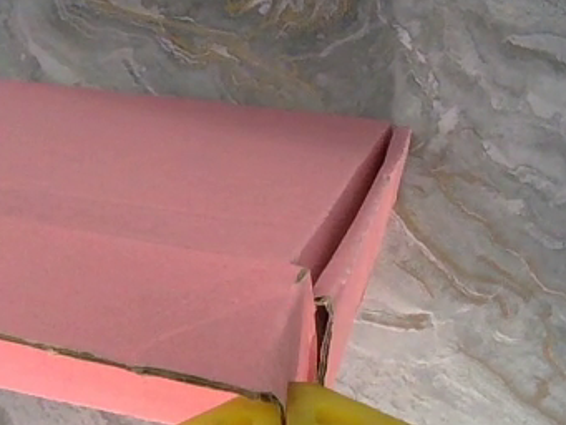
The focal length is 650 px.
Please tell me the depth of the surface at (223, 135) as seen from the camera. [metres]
Roughly 0.189 m.
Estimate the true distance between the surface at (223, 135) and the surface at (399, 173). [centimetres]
Roughly 5.7 cm.
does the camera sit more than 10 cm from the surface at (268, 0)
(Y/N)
Y.
